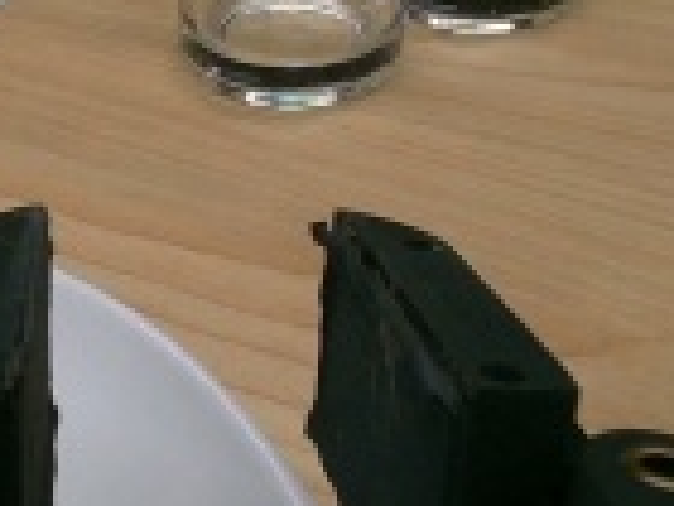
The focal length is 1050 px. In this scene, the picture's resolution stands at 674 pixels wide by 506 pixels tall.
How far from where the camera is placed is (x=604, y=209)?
0.238 m

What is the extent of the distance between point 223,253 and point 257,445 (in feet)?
0.251

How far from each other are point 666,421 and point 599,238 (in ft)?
0.161

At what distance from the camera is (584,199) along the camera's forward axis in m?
0.240

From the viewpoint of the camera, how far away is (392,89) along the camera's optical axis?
27.2 cm

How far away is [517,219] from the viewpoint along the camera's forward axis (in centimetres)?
23.4

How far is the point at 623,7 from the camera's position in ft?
1.014

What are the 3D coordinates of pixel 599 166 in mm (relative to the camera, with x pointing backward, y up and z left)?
(-251, 19, -56)

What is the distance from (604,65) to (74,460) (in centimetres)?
18.2

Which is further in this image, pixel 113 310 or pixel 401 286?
pixel 113 310

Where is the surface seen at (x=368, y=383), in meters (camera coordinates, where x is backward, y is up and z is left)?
(-0.094, -0.011, -0.002)

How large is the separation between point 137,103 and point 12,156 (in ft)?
0.119

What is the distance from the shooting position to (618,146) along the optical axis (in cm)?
25.7

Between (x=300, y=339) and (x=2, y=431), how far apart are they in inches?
5.12

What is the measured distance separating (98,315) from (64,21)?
15.2cm

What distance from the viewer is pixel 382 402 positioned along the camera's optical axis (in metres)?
0.090

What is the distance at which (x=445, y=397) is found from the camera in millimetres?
78

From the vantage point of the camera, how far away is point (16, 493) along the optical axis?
74mm

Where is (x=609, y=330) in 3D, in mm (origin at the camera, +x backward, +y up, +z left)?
(-209, -14, -49)
